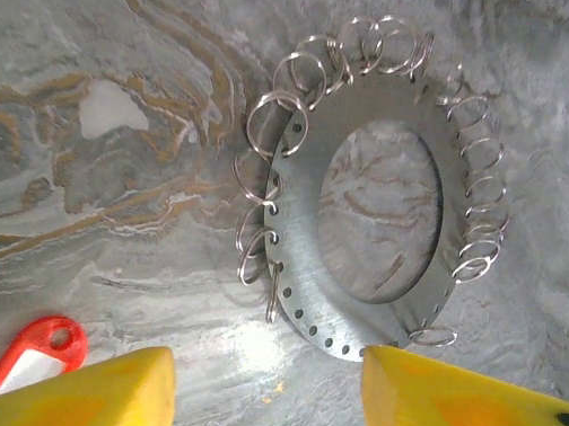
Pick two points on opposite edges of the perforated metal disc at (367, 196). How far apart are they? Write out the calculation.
Actual size ≈ 13.0 cm
Edges: (348, 358), (382, 74)
Apparent size = √((382 - 348)² + (358 - 74)²) = 286 px
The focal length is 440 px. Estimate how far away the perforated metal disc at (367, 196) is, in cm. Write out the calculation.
Depth = focal length × actual size / apparent size = 440 × 13.0 / 286 = 20.0 cm
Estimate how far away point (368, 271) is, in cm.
20.9
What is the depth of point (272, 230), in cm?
17.3
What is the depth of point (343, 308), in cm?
19.8
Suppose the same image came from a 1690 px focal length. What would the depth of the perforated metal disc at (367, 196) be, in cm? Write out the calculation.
Depth = focal length × actual size / apparent size = 1690 × 13.0 / 286 = 76.8 cm
